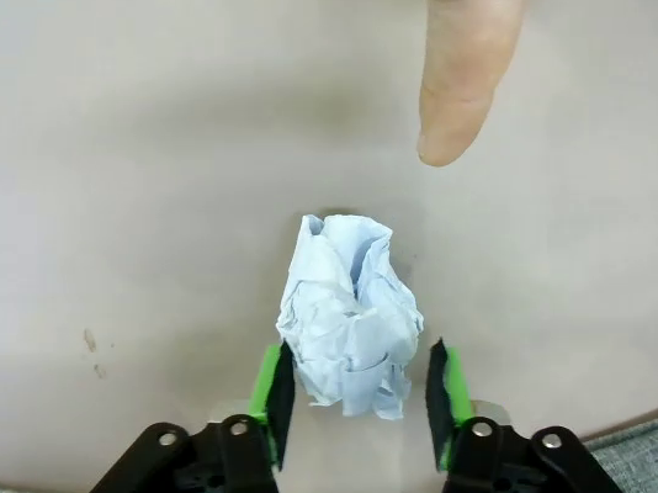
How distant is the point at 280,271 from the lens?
0.167 meters

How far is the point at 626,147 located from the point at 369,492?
0.195 metres

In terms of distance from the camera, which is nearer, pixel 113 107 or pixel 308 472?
pixel 113 107

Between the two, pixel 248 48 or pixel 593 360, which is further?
pixel 593 360

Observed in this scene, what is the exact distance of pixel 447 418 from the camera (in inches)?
4.25

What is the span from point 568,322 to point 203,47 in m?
0.187

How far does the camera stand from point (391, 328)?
135 millimetres

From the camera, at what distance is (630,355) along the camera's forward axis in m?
0.180

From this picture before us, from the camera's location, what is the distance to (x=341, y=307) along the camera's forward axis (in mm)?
131

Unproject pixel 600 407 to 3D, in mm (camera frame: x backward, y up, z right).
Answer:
(-184, -79, 134)

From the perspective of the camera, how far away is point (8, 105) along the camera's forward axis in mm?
152

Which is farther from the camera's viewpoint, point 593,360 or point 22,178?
point 593,360

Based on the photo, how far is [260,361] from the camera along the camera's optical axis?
172 mm

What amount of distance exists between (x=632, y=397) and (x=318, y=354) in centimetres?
17.3

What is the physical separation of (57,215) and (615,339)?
0.253 metres

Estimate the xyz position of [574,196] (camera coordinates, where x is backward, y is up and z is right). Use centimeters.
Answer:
(-16.7, 2.1, 10.2)

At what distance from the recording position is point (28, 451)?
0.575 feet

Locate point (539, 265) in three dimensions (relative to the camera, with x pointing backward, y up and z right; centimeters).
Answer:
(-17.1, -0.7, 8.6)

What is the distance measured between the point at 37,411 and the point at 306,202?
161 mm

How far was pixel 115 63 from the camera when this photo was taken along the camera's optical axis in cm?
15.2

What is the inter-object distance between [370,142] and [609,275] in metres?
0.121
